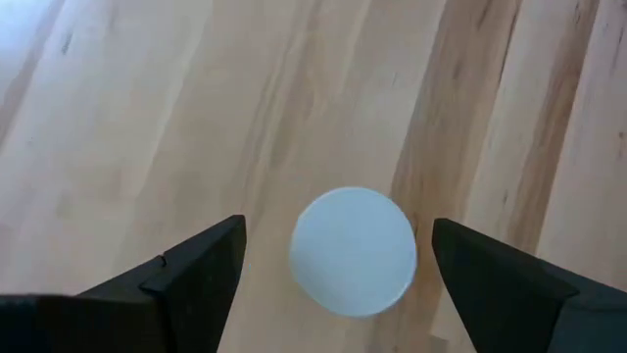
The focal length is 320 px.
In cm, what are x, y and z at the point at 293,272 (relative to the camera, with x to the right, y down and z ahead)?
(-0.8, 3.3, 11.2)

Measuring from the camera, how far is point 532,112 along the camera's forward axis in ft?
0.607

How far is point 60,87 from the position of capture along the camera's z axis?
187mm

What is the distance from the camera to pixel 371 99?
0.611 feet

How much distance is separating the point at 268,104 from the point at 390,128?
72 mm

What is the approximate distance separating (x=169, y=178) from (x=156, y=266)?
125 mm

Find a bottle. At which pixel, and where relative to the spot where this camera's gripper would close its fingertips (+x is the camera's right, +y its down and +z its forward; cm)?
(354, 251), offset (0.3, 0.6, 0.3)

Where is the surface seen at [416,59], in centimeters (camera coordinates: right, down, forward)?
(6.0, -7.2, 18.9)

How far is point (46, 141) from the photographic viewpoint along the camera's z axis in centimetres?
18.4

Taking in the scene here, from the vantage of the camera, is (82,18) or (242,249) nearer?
(242,249)

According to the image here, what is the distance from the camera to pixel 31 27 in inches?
7.53

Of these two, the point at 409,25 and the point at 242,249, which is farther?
the point at 409,25

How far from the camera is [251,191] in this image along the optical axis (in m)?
0.181

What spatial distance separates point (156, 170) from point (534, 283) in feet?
0.598

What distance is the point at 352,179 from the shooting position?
181 millimetres

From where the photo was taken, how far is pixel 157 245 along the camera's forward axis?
17.7 centimetres

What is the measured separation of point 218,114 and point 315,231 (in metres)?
0.108

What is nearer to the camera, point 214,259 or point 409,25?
point 214,259
